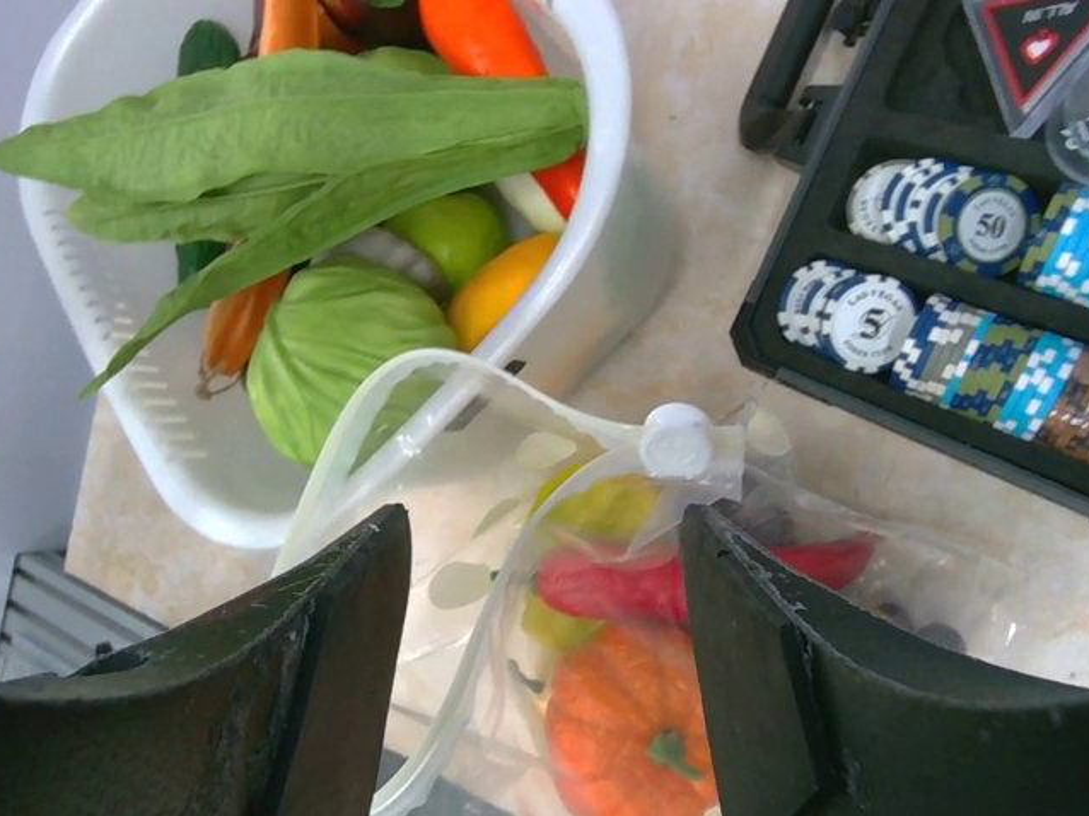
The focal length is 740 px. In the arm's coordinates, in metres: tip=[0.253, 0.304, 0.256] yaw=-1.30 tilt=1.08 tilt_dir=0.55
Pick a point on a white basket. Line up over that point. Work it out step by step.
White basket: pixel (231, 485)
Spot straight below the gripper: (777, 520)
Gap right in the picture ~ -0.221 m
Gap up in the picture ~ 0.015 m
Picture right, in the arm's axes = (cos(yaw), sin(yaw)) = (cos(-1.30), sin(-1.30)) = (0.267, -0.964)
Picture up, in the arm's axes = (-sin(yaw), cos(yaw)) = (0.964, 0.267)
Move = gap right * picture right + gap up * picture up = -0.221 * (0.267, -0.964) + 0.015 * (0.964, 0.267) = (-0.045, 0.217) m
New position = tip + move = (0.253, 0.304) + (-0.045, 0.217) = (0.208, 0.521) m
Distance to move = sqrt((-0.045)**2 + 0.217**2) = 0.222 m
Lined up before the move (within 0.02 m)? 0.222 >= 0.02, so no
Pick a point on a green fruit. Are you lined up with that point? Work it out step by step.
Green fruit: pixel (451, 226)
Spot straight below the gripper: (777, 520)
Gap right in the picture ~ -0.149 m
Gap up in the picture ~ 0.151 m
Picture right, in the arm's axes = (cos(yaw), sin(yaw)) = (cos(-1.30), sin(-1.30)) = (0.267, -0.964)
Picture up, in the arm's axes = (-sin(yaw), cos(yaw)) = (0.964, 0.267)
Move = gap right * picture right + gap up * picture up = -0.149 * (0.267, -0.964) + 0.151 * (0.964, 0.267) = (0.106, 0.184) m
New position = tip + move = (0.253, 0.304) + (0.106, 0.184) = (0.359, 0.488) m
Distance to move = sqrt(0.106**2 + 0.184**2) = 0.212 m
Lined up (within 0.02 m)? 0.212 >= 0.02, so no
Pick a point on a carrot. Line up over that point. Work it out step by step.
Carrot: pixel (477, 33)
Spot straight below the gripper: (777, 520)
Gap right in the picture ~ -0.108 m
Gap up in the picture ~ 0.224 m
Picture right, in the arm's axes = (cos(yaw), sin(yaw)) = (cos(-1.30), sin(-1.30)) = (0.267, -0.964)
Picture up, in the arm's axes = (-sin(yaw), cos(yaw)) = (0.964, 0.267)
Move = gap right * picture right + gap up * picture up = -0.108 * (0.267, -0.964) + 0.224 * (0.964, 0.267) = (0.187, 0.164) m
New position = tip + move = (0.253, 0.304) + (0.187, 0.164) = (0.440, 0.468) m
Distance to move = sqrt(0.187**2 + 0.164**2) = 0.249 m
Lined up before the move (within 0.02 m)? 0.249 >= 0.02, so no
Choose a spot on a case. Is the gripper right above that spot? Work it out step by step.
Case: pixel (908, 110)
Spot straight below the gripper: (777, 520)
Gap right in the picture ~ 0.070 m
Gap up in the picture ~ 0.169 m
Picture right, in the arm's axes = (cos(yaw), sin(yaw)) = (cos(-1.30), sin(-1.30)) = (0.267, -0.964)
Picture up, in the arm's axes = (-sin(yaw), cos(yaw)) = (0.964, 0.267)
Move = gap right * picture right + gap up * picture up = 0.070 * (0.267, -0.964) + 0.169 * (0.964, 0.267) = (0.182, -0.022) m
New position = tip + move = (0.253, 0.304) + (0.182, -0.022) = (0.435, 0.282) m
Distance to move = sqrt(0.182**2 + (-0.022)**2) = 0.183 m
Lined up (within 0.02 m)? 0.183 >= 0.02, so no
